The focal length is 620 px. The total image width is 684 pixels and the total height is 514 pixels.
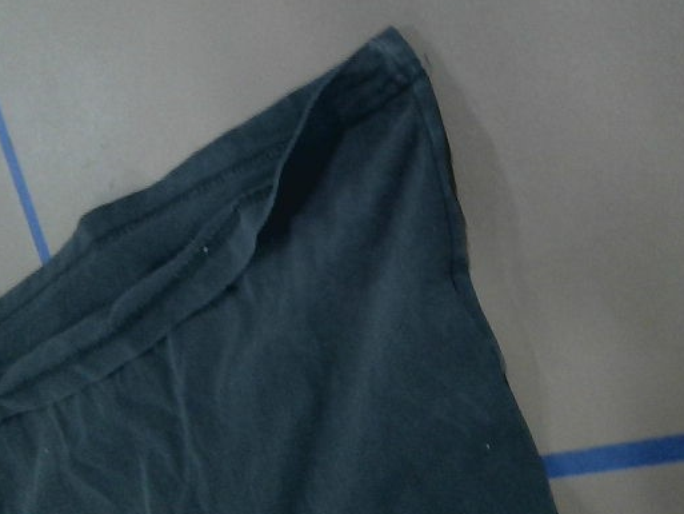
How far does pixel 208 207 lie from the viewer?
0.30 meters

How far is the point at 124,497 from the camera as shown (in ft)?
1.19

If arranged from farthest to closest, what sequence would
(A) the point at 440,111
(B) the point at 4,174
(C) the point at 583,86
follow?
(B) the point at 4,174
(A) the point at 440,111
(C) the point at 583,86

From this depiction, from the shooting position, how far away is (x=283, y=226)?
276 millimetres

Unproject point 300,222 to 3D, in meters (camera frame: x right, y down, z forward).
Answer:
(-0.018, -0.015, 0.270)

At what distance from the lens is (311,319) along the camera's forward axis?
274 mm

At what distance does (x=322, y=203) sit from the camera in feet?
0.87

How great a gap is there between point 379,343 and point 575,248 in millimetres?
88

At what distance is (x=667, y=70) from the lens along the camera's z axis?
0.19 metres

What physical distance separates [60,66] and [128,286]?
0.13 m

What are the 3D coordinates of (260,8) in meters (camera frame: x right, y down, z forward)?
(-0.035, -0.108, 0.270)

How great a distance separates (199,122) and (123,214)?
69 millimetres

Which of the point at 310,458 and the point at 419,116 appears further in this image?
the point at 310,458

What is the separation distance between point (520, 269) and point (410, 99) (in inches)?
3.04

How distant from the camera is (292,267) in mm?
276

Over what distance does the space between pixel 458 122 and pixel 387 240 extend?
54 mm

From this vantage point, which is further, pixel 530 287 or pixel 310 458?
pixel 310 458

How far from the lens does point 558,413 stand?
8.99 inches

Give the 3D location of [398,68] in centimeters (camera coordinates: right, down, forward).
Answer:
(2.2, -7.3, 23.7)

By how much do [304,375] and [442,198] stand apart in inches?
4.09

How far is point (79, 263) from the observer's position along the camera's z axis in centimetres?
34.6

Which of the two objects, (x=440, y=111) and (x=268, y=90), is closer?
(x=440, y=111)

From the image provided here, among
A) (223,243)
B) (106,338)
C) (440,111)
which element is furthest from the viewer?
(106,338)
